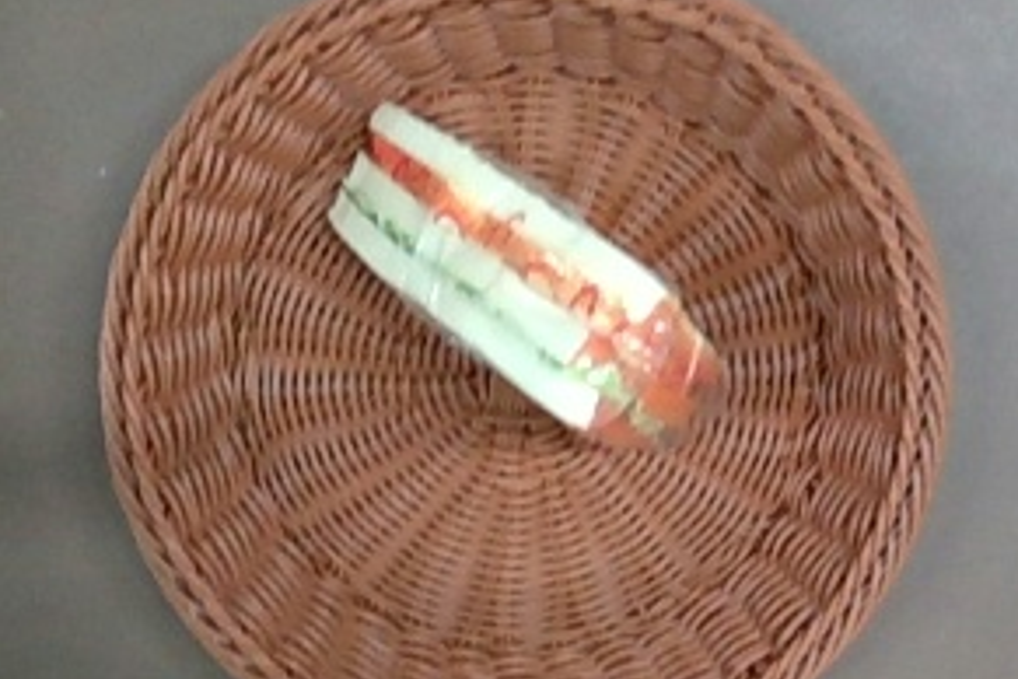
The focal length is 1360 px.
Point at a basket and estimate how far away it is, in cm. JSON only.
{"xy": [449, 526], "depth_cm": 52.1}
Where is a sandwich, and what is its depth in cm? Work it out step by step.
Pixel: (526, 281)
Edges: (465, 352), (568, 215)
Apparent span = sqrt((568 - 465)^2 + (352 - 215)^2) = 171 px
Real span: about 5.2 cm
Depth = focal length * real span / apparent span = 1360 * 5.2 / 171 = 41.4 cm
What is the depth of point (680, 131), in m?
0.493
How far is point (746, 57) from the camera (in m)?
0.444
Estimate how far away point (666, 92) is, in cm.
48.2
